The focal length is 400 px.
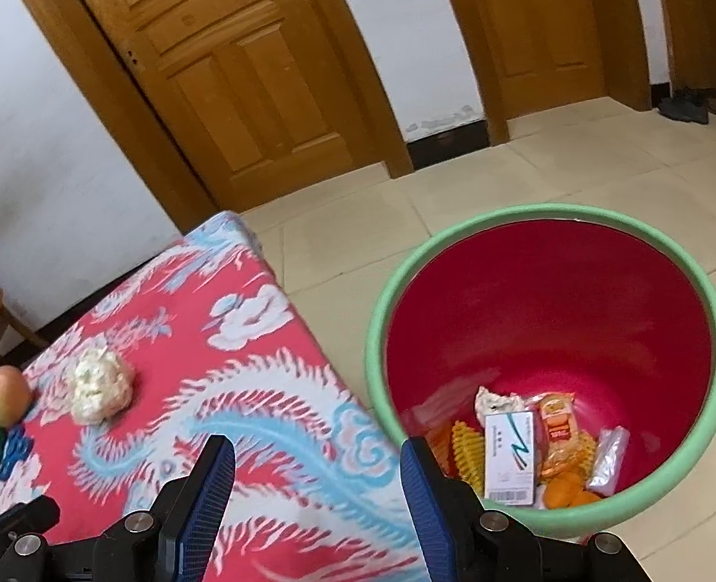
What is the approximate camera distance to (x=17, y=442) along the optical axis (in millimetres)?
285

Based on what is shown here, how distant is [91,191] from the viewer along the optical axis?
1342 millimetres

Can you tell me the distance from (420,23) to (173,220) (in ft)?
4.072

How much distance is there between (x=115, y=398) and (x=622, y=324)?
1.409 ft

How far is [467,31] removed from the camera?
47.57 inches

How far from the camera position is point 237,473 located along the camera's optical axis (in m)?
0.192

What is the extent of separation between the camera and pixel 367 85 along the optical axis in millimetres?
1312

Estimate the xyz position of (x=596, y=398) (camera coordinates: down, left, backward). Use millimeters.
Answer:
(111, -272, -379)

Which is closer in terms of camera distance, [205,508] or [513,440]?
[205,508]

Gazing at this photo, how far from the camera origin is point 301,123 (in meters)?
1.591

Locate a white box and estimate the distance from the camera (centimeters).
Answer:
(507, 456), 32.9 centimeters

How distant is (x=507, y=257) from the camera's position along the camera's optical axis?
0.324m

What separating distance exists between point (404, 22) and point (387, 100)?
0.316 metres

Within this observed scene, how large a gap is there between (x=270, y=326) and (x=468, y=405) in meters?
0.253

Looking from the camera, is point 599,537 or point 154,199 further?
point 154,199

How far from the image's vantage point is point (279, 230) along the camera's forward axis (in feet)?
5.157

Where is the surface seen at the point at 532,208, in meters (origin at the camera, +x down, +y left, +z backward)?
(-0.069, -0.142, -0.298)

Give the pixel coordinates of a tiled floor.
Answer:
(491,203)

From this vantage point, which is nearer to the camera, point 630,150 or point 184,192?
point 630,150
